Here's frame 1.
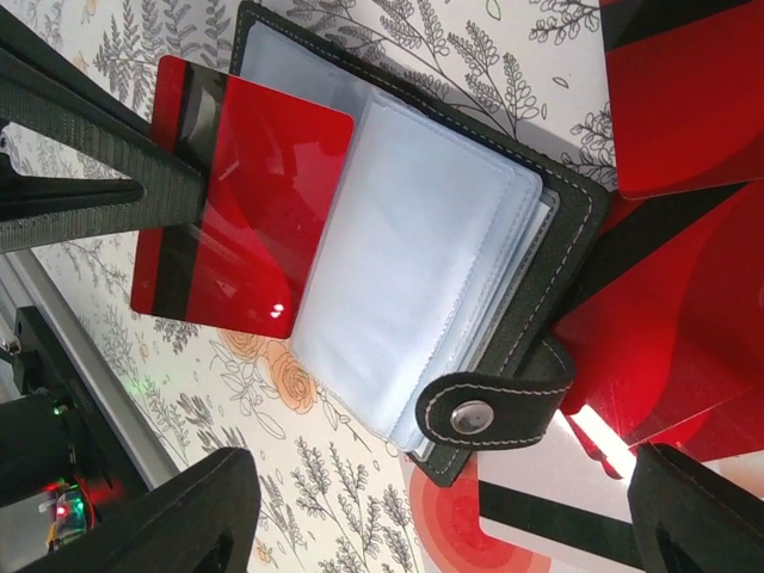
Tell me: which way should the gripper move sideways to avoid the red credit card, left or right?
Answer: Right
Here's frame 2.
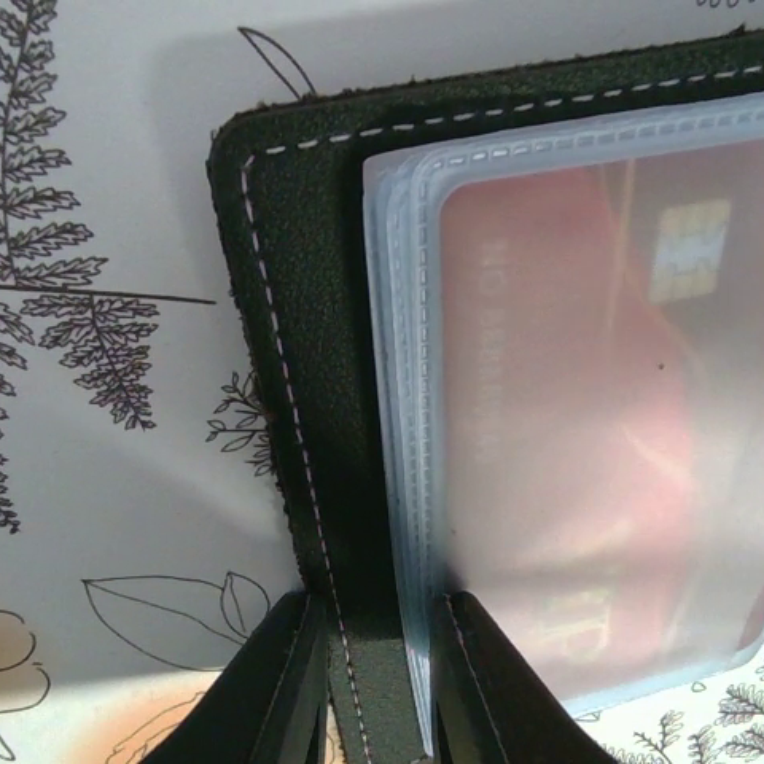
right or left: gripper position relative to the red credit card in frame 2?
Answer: Left
